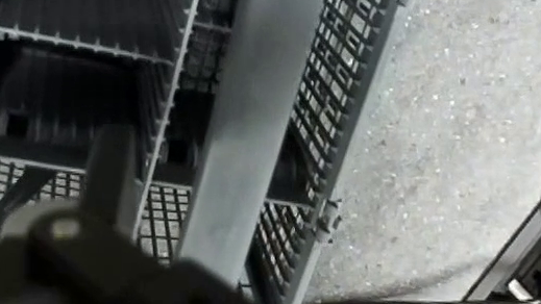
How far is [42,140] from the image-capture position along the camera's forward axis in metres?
0.28

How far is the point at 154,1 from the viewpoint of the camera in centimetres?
32.0

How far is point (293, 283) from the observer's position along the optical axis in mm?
317

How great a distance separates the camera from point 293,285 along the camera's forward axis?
316 mm

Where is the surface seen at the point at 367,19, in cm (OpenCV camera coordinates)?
(3.5, -4.8, 27.8)

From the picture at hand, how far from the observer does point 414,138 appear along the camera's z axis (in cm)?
44.7

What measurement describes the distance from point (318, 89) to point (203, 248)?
125 millimetres

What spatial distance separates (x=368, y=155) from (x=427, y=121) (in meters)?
0.04

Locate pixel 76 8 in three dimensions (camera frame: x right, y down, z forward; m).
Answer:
(-0.074, -0.055, 0.283)

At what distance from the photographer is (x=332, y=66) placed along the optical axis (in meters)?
0.31

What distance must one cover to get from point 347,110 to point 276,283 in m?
0.09

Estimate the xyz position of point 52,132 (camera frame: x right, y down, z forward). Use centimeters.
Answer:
(-8.4, -0.7, 28.9)

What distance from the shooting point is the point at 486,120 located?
45.2 cm

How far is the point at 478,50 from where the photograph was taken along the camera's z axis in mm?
429

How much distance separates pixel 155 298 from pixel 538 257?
1.475 ft

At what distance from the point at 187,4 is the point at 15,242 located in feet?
0.49

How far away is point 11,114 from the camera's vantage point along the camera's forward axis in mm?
292
